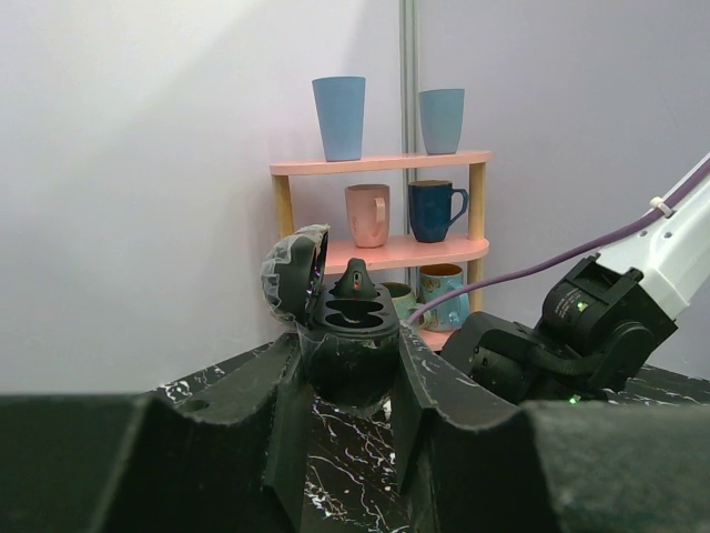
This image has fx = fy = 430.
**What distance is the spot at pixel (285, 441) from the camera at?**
7.8 centimeters.

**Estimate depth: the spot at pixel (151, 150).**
67.1 centimeters.

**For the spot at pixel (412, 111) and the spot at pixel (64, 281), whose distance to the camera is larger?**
The spot at pixel (412, 111).

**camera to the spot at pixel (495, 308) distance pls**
99.4 centimeters.

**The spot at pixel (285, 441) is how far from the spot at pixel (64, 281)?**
68.5 centimeters.

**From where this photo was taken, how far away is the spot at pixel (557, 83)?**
79.1 centimeters.

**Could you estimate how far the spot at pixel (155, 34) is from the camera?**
64.3 centimeters.

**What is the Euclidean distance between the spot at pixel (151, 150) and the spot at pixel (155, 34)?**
17.0 centimeters.

